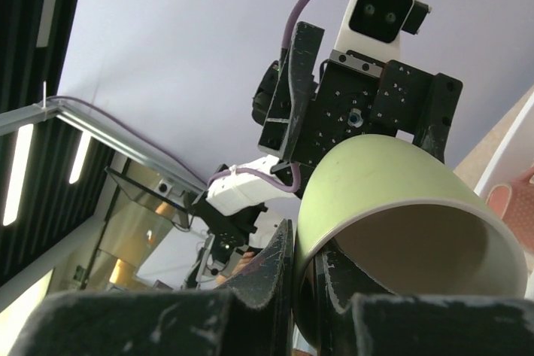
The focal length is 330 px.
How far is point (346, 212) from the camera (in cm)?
9.7
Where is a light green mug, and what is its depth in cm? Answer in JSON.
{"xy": [417, 231], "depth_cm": 15.4}
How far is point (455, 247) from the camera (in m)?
0.14
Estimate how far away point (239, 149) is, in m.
0.86
